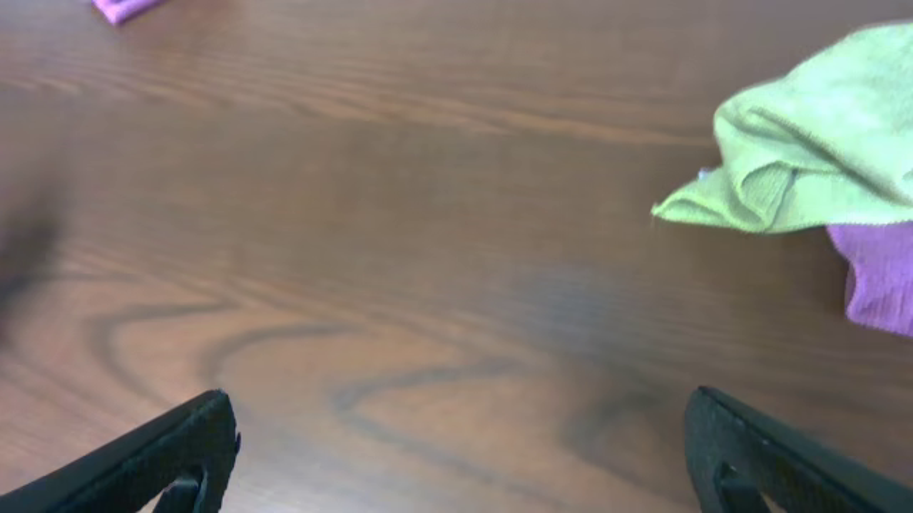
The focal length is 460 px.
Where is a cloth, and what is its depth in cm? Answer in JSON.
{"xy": [873, 247], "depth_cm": 25.8}
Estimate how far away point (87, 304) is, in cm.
33.8
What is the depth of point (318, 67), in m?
0.43
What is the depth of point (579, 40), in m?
0.40
